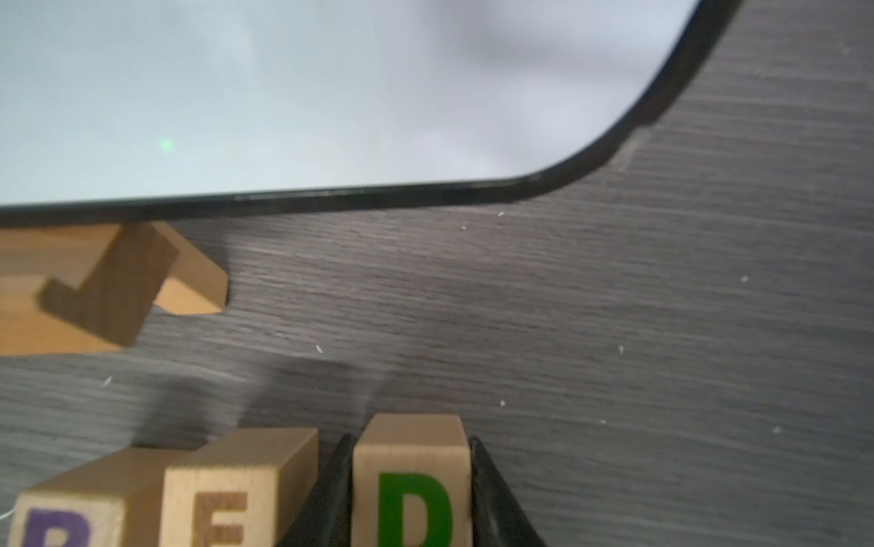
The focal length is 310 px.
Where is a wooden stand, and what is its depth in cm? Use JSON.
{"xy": [83, 278], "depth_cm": 5.9}
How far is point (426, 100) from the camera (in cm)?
5.1
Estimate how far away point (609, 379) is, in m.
0.104
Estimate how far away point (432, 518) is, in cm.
7.5
